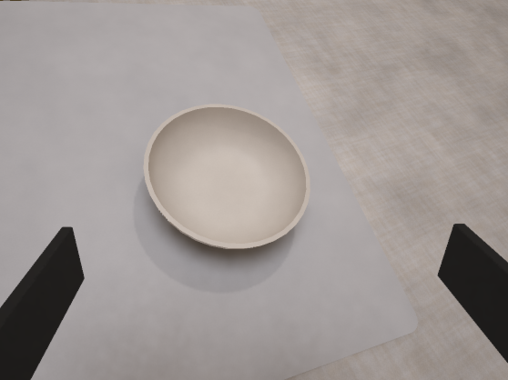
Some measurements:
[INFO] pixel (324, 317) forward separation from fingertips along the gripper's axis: 3 inches
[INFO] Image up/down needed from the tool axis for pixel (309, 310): down
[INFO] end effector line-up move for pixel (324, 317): 2 inches right / 5 inches down
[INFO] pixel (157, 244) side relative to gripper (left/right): left
